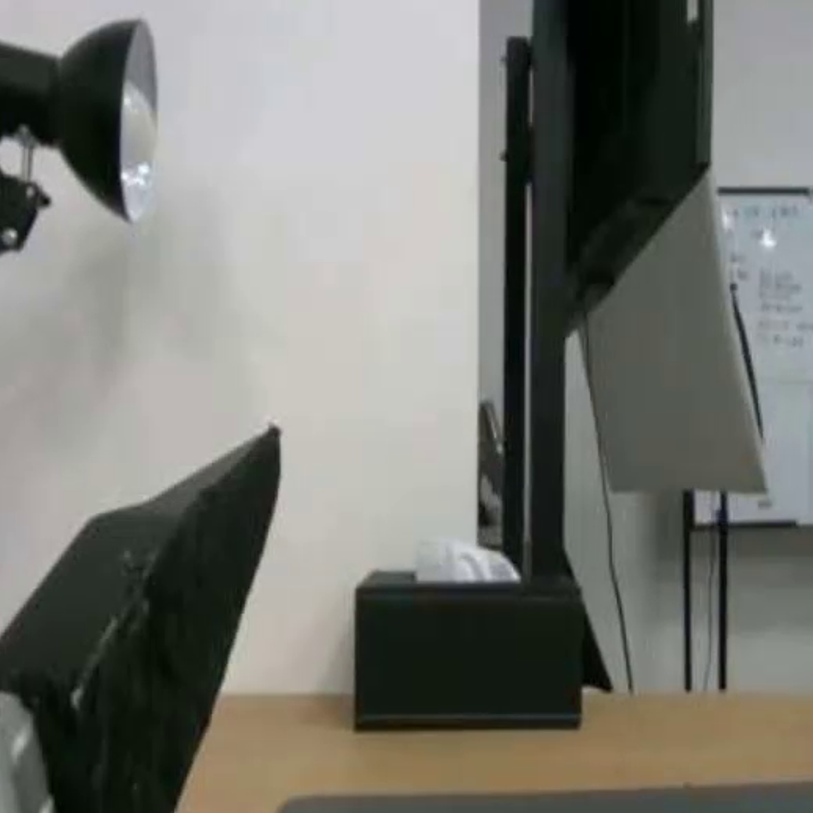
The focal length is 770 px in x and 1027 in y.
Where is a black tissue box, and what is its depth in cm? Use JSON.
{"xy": [452, 653], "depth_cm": 66.2}
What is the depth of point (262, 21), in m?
0.782
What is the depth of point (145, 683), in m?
0.088
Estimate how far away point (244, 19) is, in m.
0.781
